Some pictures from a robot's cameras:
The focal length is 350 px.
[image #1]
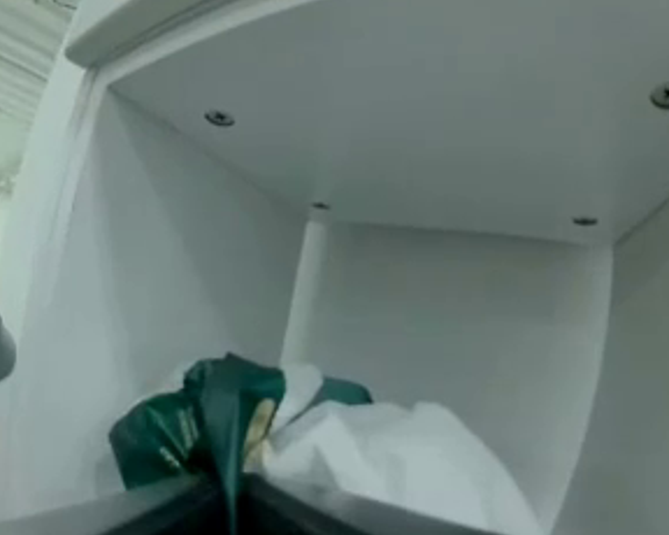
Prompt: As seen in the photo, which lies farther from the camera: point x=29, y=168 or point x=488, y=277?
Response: Point x=29, y=168

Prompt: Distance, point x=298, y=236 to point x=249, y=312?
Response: 9.2 centimeters

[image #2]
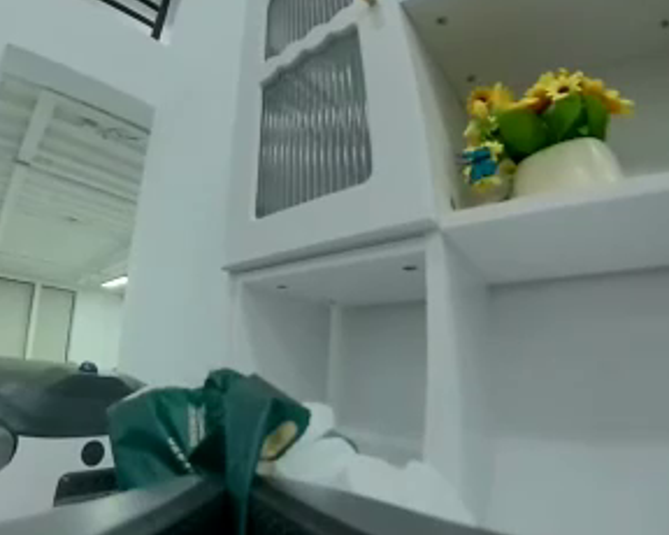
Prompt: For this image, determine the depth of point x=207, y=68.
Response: 118.7 centimeters

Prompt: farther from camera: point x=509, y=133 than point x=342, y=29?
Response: No

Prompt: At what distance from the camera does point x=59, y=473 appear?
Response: 44.9 centimeters

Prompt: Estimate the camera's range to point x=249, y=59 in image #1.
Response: 12.0 centimeters

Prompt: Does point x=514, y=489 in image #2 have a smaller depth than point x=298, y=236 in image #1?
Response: No

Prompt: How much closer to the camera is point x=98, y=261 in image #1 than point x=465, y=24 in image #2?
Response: 30.7 centimeters

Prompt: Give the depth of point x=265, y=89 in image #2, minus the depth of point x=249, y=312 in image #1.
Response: 26.4 centimeters

